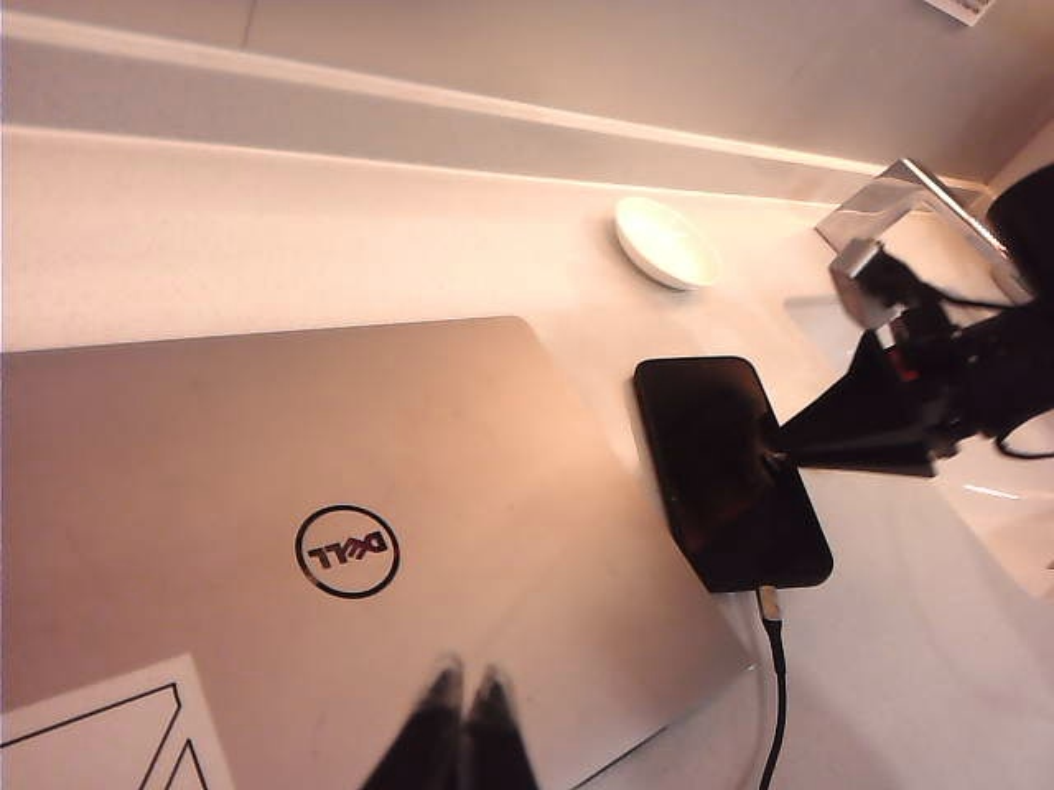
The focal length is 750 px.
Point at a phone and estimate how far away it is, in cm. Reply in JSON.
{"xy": [745, 525], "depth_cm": 43.0}
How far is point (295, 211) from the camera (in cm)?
43.7
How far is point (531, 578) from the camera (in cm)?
32.1
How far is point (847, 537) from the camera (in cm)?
48.8
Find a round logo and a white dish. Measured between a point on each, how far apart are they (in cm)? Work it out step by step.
Round logo: pixel (346, 543), depth ≈ 29.1 cm
White dish: pixel (667, 247), depth ≈ 62.4 cm
Difference across the image ≈ 25.7 cm
Depth difference = 62.4 − 29.1 = 33.3 cm
Distance = √(difference across the image² + depth difference²) = √(25.7² + 33.3²) = 42.1 cm
